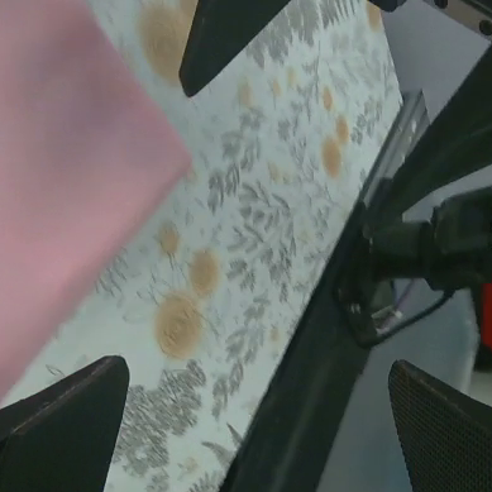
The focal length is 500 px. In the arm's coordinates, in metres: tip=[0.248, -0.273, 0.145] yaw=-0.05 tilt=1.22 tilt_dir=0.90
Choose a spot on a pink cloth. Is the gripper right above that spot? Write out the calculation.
Pink cloth: at (19, 157)
Going straight down, the gripper lands at: (3, 346)
Gap right in the image ≈ 0.007 m
Gap up in the image ≈ 0.086 m
Image right, in the arm's axes = (cos(yaw), sin(yaw)) = (cos(-0.05), sin(-0.05)) = (0.999, -0.050)
Image up, in the arm's axes = (-sin(yaw), cos(yaw)) = (0.050, 0.999)
Move = gap right · image right + gap up · image up = 0.007 · (0.999, -0.050) + 0.086 · (0.050, 0.999) = (0.011, 0.086) m
New position = tip + move = (0.248, -0.273) + (0.011, 0.086) = (0.259, -0.187) m
Length of the move = √(0.011² + 0.086²) = 0.087 m
Lined up (within 0.02 m)? 0.087 ≥ 0.02, so no
